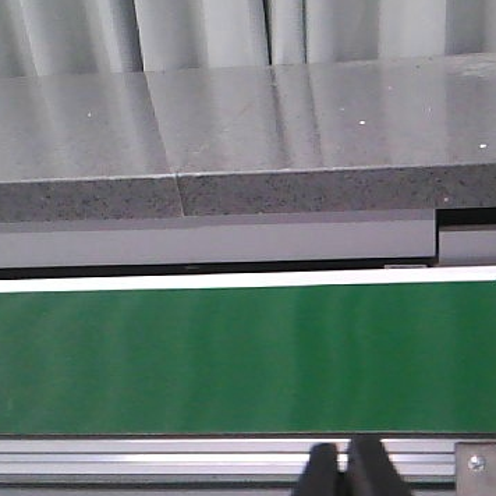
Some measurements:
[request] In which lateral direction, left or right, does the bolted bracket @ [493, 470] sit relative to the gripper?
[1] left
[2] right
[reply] 2
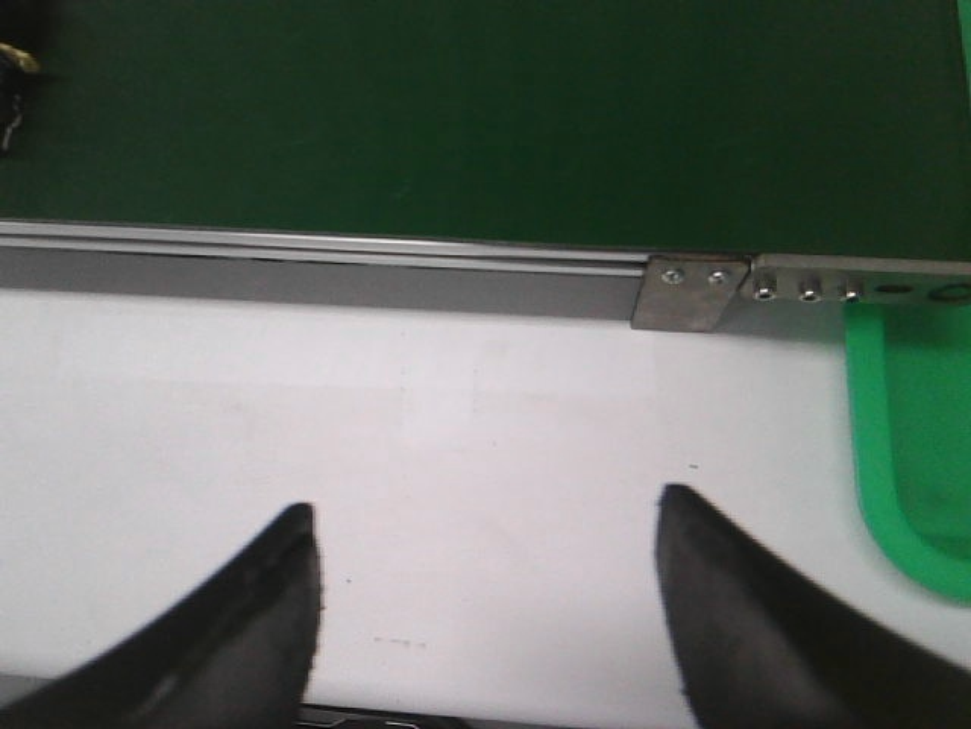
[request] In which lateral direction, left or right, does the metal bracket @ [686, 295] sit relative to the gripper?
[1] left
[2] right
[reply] 2
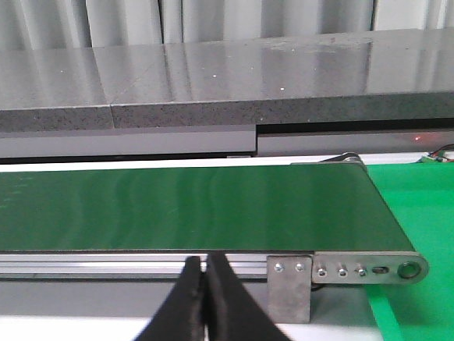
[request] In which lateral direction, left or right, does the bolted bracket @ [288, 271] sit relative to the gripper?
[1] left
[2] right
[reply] 2
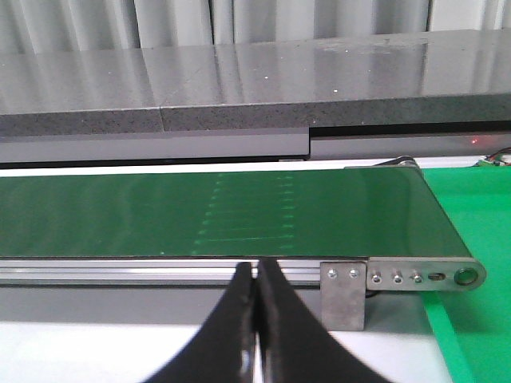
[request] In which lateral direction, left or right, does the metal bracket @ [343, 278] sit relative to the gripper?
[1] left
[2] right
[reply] 2
